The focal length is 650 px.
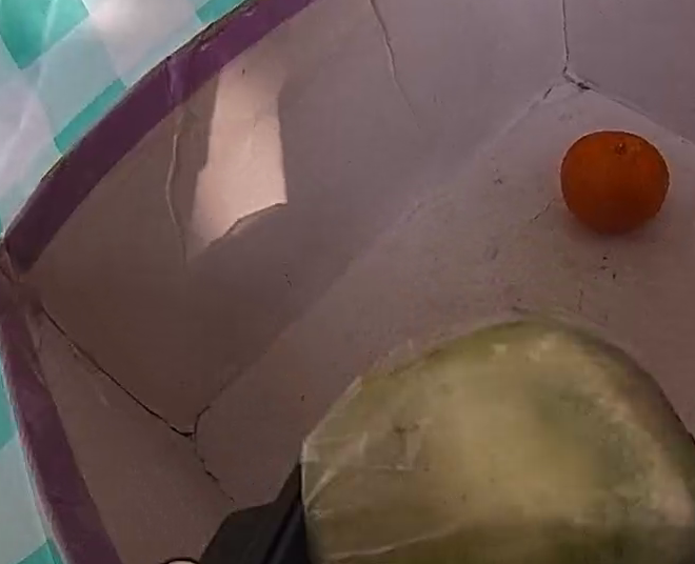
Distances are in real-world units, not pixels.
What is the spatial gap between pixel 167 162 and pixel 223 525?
12.3 cm

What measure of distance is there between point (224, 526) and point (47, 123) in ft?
1.119

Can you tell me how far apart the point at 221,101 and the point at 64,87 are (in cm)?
22.4

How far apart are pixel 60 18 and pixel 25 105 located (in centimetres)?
5.7

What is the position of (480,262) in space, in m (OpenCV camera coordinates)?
(0.051, -0.008, 0.248)

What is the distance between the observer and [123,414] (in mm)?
185

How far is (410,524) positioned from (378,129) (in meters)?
0.181

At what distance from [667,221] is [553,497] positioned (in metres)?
0.189

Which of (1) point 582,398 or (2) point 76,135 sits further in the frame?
(2) point 76,135

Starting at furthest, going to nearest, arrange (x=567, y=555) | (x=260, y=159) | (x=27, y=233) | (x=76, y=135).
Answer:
(x=76, y=135), (x=260, y=159), (x=27, y=233), (x=567, y=555)

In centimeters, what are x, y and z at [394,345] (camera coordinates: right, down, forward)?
(1.7, 2.3, 23.9)

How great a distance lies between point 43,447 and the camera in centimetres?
11.9

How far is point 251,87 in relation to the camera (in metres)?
0.200

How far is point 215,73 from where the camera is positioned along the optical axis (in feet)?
0.620

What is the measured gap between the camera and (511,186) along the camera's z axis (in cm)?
26.3

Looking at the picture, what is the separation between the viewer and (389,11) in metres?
0.219

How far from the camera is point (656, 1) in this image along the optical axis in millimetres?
218

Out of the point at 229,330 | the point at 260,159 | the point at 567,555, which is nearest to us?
the point at 567,555

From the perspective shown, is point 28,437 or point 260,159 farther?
point 260,159

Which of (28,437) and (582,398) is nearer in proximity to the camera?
(582,398)

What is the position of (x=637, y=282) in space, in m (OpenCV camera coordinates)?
(0.107, 0.000, 0.224)

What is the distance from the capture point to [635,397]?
8.8 centimetres

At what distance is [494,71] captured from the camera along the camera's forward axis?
263 millimetres
